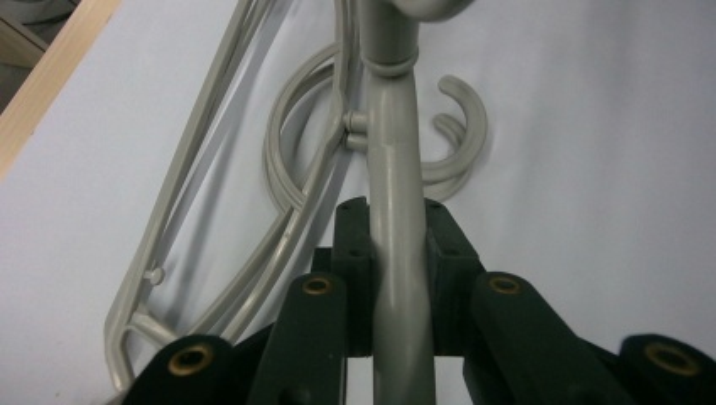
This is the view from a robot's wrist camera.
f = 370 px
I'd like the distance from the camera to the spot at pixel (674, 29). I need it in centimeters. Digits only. 21.5
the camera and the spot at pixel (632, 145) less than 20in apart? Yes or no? yes
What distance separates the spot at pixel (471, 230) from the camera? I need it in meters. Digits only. 0.207
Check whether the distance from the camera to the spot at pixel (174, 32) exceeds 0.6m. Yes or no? no
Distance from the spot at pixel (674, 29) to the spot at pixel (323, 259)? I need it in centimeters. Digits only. 25.9
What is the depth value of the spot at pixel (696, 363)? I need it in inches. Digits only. 2.2
